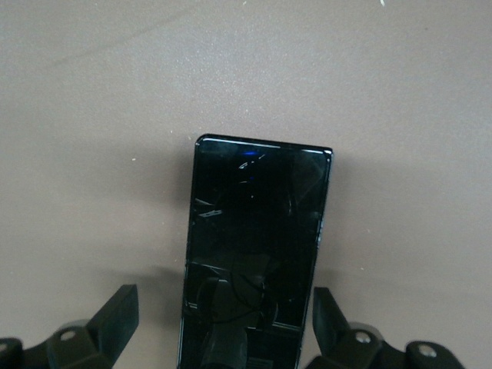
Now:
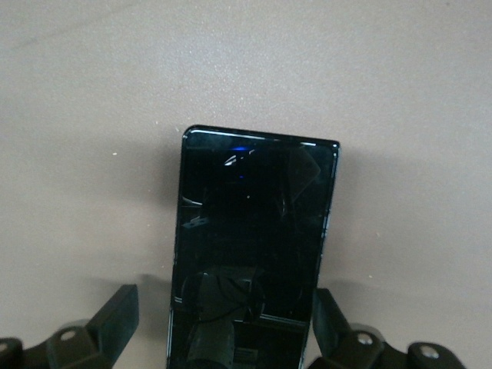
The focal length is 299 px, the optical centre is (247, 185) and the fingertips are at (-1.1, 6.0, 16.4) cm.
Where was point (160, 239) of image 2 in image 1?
[173, 235]
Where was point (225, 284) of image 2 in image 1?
[238, 283]
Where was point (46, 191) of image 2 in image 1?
[72, 193]
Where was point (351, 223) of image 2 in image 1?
[344, 220]
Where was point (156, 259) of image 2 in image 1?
[169, 253]
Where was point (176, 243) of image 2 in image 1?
[188, 238]
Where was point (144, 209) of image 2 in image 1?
[159, 208]
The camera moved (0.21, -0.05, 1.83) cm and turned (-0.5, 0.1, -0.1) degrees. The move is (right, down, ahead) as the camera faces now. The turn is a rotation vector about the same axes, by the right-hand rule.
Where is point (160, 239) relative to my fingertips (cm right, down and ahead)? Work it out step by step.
In image 1: (173, 235)
Lens distortion: small, but the shift is too small to rely on once the turn is undone
Estimated depth ≈ 15.4 cm
Right of the camera = (x - centre x) · depth / focal length = (160 - 247) · 15.4 / 299 = -4.5 cm
Down from the camera = (y - centre y) · depth / focal length = (239 - 185) · 15.4 / 299 = 2.8 cm
From the fingertips = (right, down, depth) - fingertips = (-4.5, 2.8, 15.4) - (-1.1, 6.0, 16.4) = (-3.4, -3.2, -1.0) cm
Would the fingertips close on that exact spot? no
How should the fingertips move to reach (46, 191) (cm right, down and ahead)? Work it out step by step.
In image 1: (72, 193)
Lens distortion: small
Corrected for the turn = (72, 193) rotated by (0.5, -0.1, 0.1) degrees = (71, 190)
Disparity in x = 71 - 46 = 25 px
Pixels from centre = 71 - 247 = -176 px
Depth = (focal length · move right - pixels from centre · move ahead) / disparity = (299 · 0.21 - (-176) · 1.83) / 25 = (62.79 - (-322.08)) / 25 = 384.87 / 25 = 15.4 cm
Right of the camera = (x - centre x) · depth / focal length = (46 - 247) · 15.4 / 299 = -10.4 cm
Down from the camera = (y - centre y) · depth / focal length = (191 - 185) · 15.4 / 299 = 0.3 cm
From the fingertips = (right, down, depth) - fingertips = (-10.4, 0.3, 15.4) - (-1.1, 6.0, 16.4) = (-9.3, -5.7, -1.0) cm
Would the fingertips close on that exact spot? no
